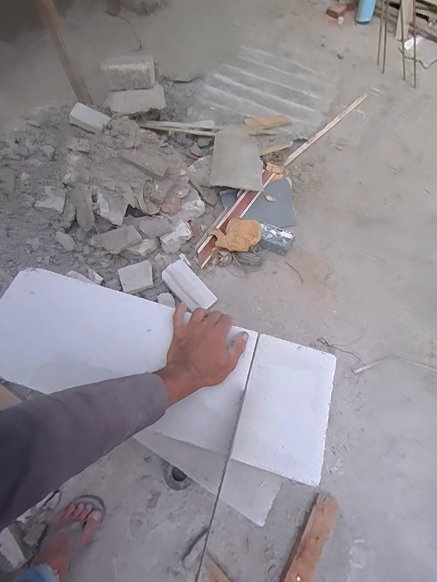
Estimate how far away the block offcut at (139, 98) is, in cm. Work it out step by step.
Endpoints: (108, 107), (164, 95)
True span ~ 21.3 cm
Span in the image = sqrt((164 - 108)**2 + (107 - 95)**2) = 57 px
Focal length ~ 310 px
Depth = focal length * true span / span in the image = 310 * 21.3 / 57 = 115.8 cm
